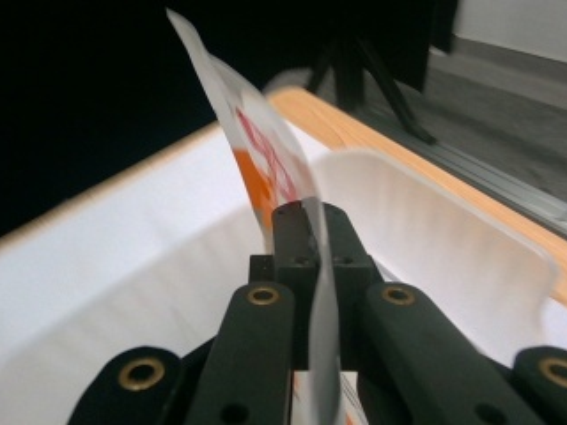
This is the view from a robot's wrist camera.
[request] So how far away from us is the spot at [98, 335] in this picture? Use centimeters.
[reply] 19.7
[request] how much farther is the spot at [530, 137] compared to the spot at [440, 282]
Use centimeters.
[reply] 99.5
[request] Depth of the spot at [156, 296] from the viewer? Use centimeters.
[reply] 20.7
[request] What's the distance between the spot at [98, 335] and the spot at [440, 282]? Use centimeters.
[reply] 19.9
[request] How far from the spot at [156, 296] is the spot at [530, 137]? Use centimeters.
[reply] 136.5
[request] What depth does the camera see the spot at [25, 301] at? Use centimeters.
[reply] 31.3
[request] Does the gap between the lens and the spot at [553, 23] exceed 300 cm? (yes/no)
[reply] no
